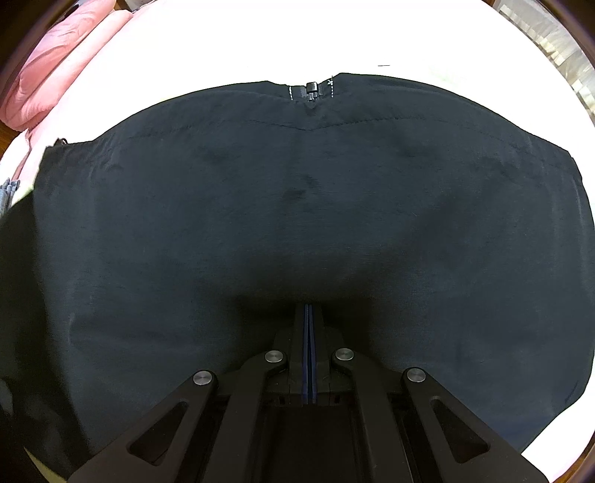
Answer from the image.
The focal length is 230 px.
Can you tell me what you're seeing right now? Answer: I see a large piece of dark navy or black fabric with a stitched edge spread over a white surface, with some pink material at the upper left and my gripper at the bottom.
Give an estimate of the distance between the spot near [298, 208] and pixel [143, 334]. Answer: 5.2 inches
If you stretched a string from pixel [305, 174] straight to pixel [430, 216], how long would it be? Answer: 3.2 inches
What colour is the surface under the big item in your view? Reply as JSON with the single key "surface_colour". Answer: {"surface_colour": "white"}
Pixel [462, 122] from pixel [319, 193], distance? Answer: 5.5 inches
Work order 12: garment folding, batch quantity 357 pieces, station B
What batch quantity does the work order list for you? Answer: The work order lists a batch quantity of 357 pieces.
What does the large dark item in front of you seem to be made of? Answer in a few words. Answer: Woven fabric
